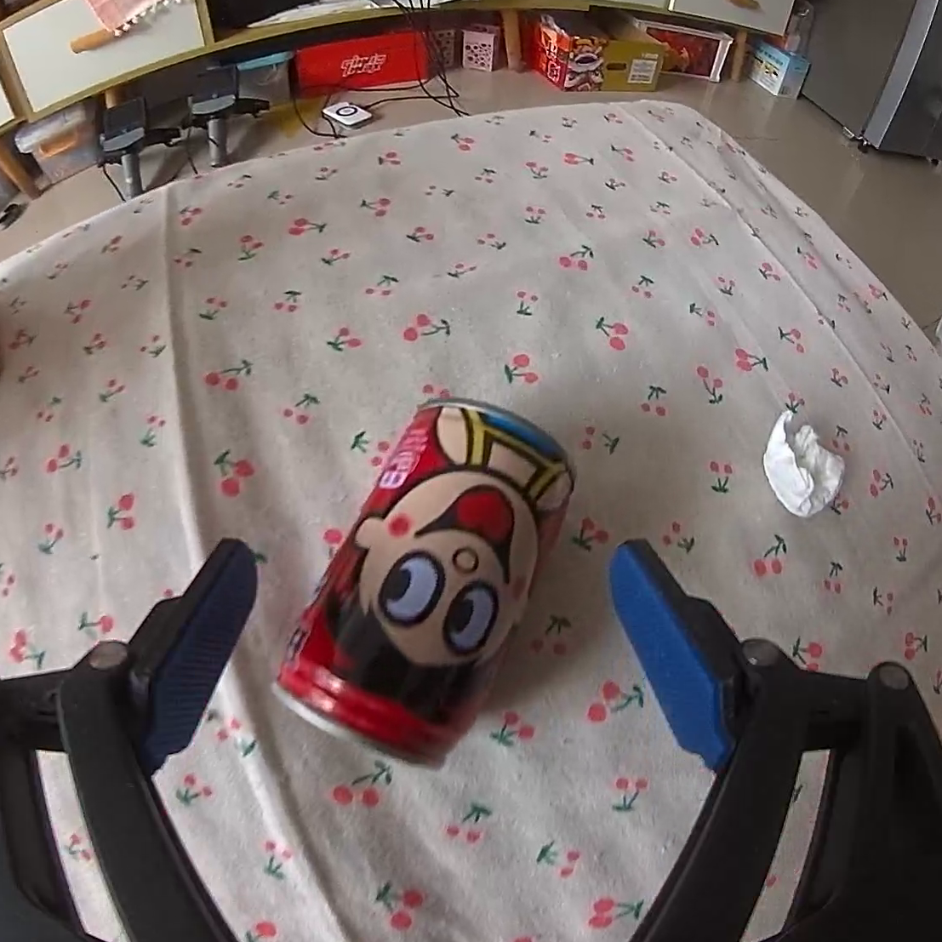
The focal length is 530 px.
Prompt: Counting sideways only, which of the white tissue at (805, 471) or the red can at (408, 621) sits farther from the left side of the frame?
Response: the white tissue

Prompt: If the arm picks up objects in order from the left of the image to the right, which does it grab first, the red can at (408, 621) or the white tissue at (805, 471)?
Response: the red can

